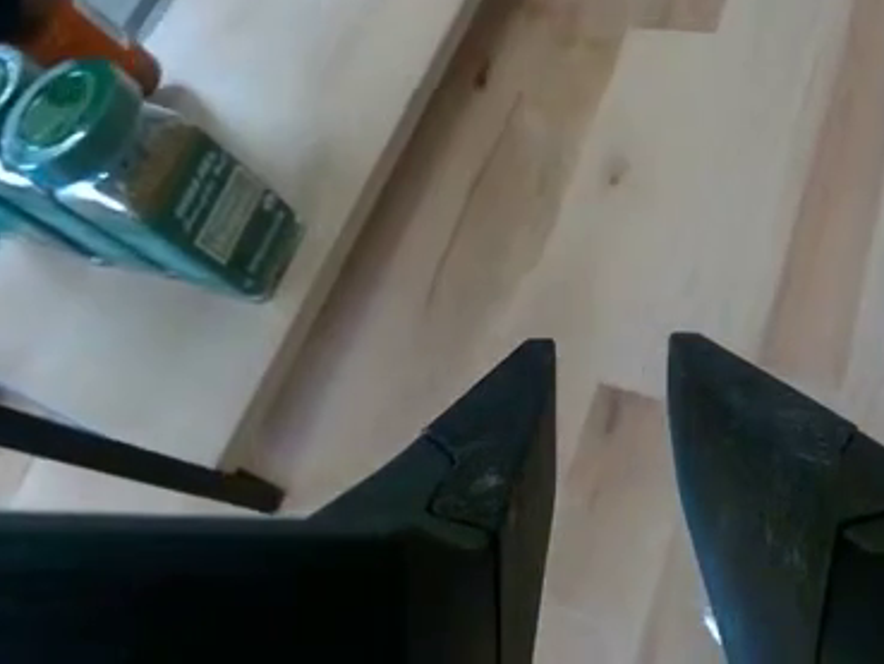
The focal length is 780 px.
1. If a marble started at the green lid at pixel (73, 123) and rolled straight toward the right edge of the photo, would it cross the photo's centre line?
yes
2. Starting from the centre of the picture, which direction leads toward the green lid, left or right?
left
